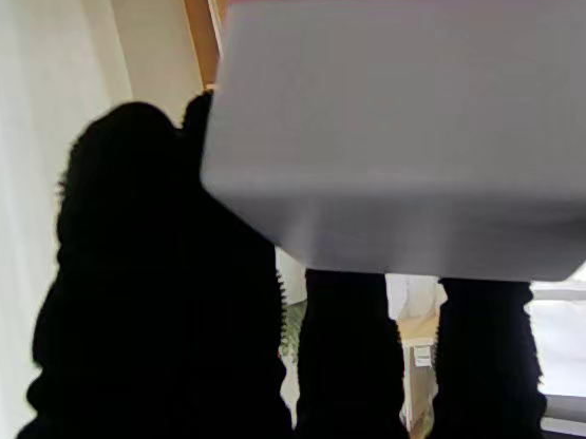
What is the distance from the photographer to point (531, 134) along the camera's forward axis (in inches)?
2.57

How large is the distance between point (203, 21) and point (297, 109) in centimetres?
43.8

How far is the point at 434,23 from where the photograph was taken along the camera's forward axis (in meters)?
0.071

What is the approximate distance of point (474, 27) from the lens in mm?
70

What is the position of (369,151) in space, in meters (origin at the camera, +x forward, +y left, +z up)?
(0.071, -0.010, 0.009)

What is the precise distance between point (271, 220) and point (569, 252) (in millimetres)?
45

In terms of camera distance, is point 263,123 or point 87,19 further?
point 87,19

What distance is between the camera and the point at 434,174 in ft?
0.224

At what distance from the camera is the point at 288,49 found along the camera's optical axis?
7.7 centimetres

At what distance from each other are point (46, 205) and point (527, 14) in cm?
34.7

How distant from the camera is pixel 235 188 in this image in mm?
77

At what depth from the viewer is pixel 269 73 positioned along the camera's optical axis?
0.077m

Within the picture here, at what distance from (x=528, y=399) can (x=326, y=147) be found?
72 mm

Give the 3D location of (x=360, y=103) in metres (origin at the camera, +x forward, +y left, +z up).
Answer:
(0.072, -0.009, 0.015)

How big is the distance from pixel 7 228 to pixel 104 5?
17.7cm

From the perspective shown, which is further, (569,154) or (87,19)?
(87,19)

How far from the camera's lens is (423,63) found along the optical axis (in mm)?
71

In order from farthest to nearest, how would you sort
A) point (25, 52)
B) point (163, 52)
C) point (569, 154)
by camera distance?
point (163, 52), point (25, 52), point (569, 154)

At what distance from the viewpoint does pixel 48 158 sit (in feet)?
1.224

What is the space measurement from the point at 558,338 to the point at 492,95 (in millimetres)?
1716

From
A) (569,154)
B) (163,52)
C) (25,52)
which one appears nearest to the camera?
(569,154)

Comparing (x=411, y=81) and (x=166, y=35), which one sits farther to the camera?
(x=166, y=35)

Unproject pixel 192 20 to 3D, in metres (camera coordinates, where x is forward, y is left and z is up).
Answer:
(0.473, 0.081, 0.164)
